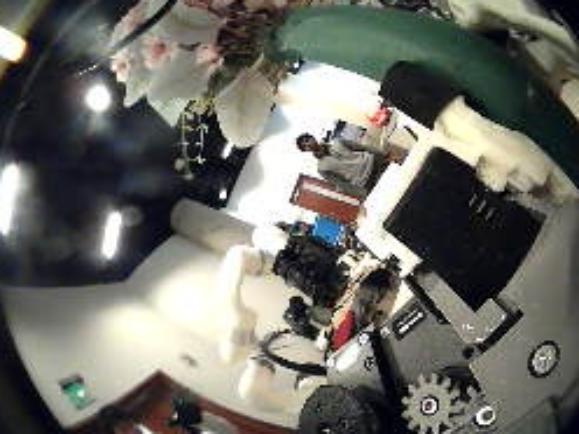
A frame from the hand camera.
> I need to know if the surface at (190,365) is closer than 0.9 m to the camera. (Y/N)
N.
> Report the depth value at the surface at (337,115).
3.25 m.
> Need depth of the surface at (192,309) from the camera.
2.05 m.
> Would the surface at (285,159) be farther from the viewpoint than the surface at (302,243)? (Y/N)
Y.
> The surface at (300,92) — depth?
3.11 m.
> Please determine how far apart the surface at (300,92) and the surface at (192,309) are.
4.13 m.
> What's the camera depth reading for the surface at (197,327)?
1.84 m.
